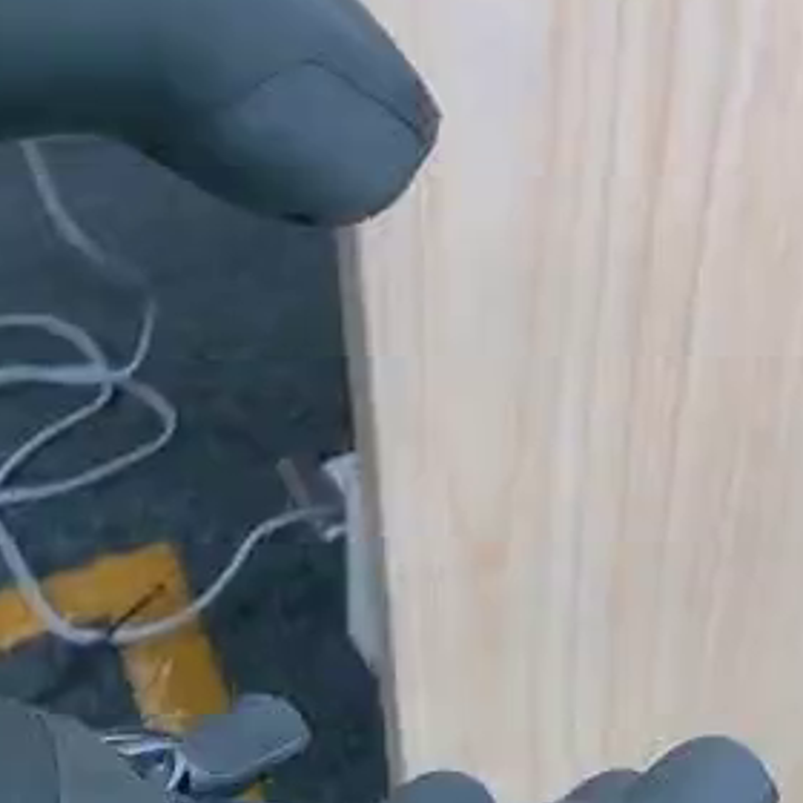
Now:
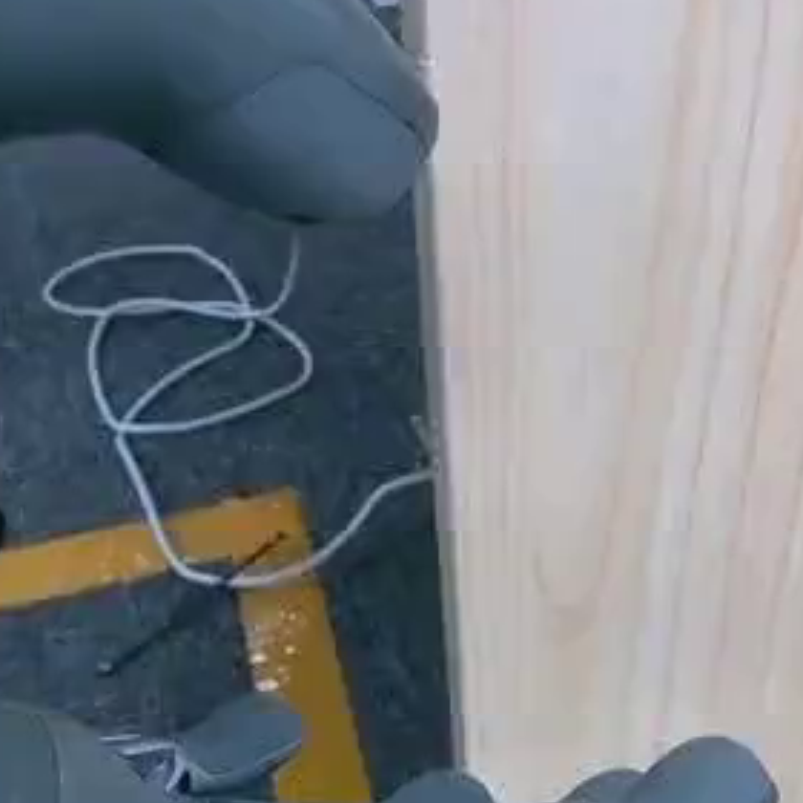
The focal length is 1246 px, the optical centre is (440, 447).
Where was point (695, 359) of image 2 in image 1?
[580, 300]
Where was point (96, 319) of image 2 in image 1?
out of view
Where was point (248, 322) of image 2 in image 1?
[105, 386]
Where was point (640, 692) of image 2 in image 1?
[551, 628]
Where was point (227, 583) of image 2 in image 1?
[110, 638]
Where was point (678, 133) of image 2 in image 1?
[554, 92]
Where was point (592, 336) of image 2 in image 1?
[491, 281]
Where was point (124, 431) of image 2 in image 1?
out of view
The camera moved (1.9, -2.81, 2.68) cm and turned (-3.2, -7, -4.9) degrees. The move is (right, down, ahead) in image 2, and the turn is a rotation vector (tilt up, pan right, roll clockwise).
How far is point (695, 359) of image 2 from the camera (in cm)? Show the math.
In image 1: (580, 300)
Lens distortion: small
Without the rotation = (580, 300) rotated by (3.2, 7, 4.9) degrees = (754, 244)
Parallax in y = 244 - 359 = -115 px
Pixels from centre = 244 - 447 = -203 px
Depth = (focal length × move down - pixels from centre × move ahead) / parallax = (1246 × (-2.81) - (-203) × 2.68) / (-115) = (-3501.26 - (-544.04)) / (-115) = -2957.22 / (-115) = 25.7 cm
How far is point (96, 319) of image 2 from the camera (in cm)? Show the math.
In image 1: out of view, so can't triangulate
Depth ≈ 122.7 cm
